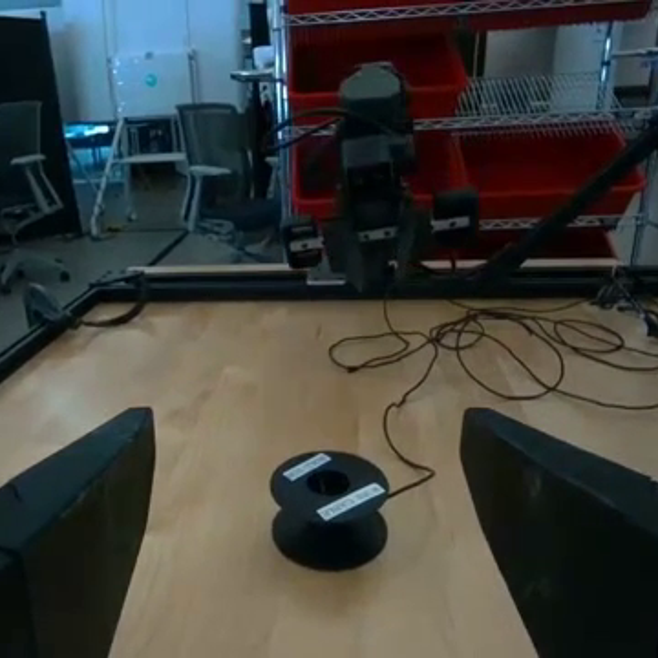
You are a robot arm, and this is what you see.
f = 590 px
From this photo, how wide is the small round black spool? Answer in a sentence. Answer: Measured across, the small round black spool comes to 5.4 centimeters.
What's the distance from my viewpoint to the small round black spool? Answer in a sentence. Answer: The camera sees the small round black spool at a depth of 33.2 centimeters.
